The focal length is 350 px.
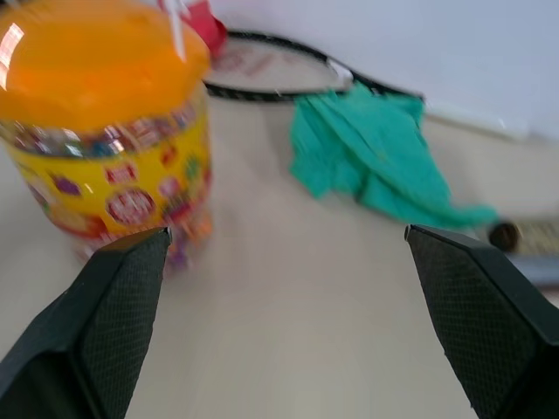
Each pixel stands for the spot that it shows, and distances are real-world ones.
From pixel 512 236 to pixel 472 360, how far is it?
0.337m

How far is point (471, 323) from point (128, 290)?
0.072 metres

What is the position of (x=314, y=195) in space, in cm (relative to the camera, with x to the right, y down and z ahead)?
(4.6, -1.4, 39.1)

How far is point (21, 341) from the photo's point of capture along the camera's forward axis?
5.6 cm

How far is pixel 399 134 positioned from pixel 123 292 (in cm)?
37.5

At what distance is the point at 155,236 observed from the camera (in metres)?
0.091

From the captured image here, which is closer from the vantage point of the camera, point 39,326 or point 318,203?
point 39,326

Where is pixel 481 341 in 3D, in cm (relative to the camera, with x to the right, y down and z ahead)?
(4.1, 2.6, 6.7)

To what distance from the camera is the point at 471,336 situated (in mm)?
71

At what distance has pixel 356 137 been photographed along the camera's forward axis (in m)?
0.378

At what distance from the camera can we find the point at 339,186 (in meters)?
0.397

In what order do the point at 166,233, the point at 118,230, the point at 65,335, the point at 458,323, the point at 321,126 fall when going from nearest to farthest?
1. the point at 65,335
2. the point at 458,323
3. the point at 166,233
4. the point at 118,230
5. the point at 321,126

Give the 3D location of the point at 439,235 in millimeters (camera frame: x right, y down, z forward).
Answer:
(42, 7, 87)

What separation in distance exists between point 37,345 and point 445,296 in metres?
0.083

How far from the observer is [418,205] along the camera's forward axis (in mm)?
371

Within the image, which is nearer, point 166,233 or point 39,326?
point 39,326

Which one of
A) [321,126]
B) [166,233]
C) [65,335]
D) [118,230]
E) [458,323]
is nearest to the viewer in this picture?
[65,335]

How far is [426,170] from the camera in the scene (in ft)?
1.200

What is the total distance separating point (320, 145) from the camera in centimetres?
38.6

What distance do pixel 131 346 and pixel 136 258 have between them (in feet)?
0.061

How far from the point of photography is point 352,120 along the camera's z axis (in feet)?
1.257

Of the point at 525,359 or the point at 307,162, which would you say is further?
the point at 307,162

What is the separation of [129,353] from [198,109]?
19.6 cm
